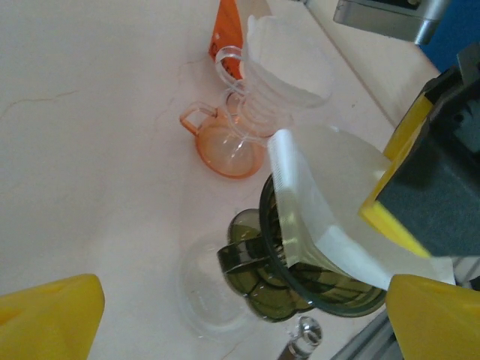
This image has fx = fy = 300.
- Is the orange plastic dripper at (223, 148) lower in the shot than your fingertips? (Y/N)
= N.
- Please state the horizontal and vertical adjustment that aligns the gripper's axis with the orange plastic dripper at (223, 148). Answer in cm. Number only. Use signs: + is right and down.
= (-2.7, 6.8)
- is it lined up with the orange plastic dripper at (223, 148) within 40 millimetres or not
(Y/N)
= N.
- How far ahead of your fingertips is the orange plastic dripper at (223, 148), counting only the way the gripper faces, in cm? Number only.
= 32.4
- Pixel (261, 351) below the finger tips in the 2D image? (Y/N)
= Y.
